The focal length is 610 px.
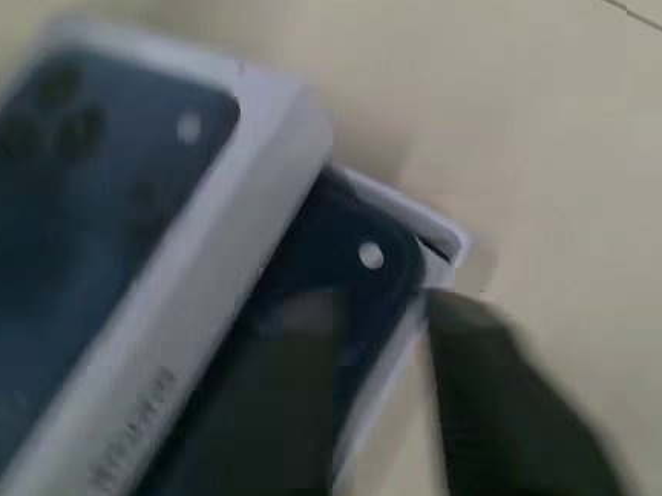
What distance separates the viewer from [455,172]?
19.2 cm

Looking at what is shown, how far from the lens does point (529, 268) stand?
0.179 metres

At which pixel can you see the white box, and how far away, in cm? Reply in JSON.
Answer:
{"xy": [445, 236], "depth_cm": 17.3}

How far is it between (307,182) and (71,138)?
0.211 feet

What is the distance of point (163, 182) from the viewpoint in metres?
0.148

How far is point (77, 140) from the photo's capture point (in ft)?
0.528

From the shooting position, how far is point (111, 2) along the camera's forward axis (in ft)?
0.738

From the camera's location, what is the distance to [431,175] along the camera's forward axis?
192mm

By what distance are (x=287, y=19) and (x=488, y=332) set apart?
170mm

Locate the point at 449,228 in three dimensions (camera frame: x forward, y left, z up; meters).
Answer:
(0.172, -0.034, 0.005)

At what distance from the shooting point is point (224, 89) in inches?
6.08

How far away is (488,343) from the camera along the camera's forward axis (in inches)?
3.08

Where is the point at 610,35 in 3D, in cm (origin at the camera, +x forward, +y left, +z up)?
(20.9, -9.6, 7.3)

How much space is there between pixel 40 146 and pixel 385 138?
0.103 m
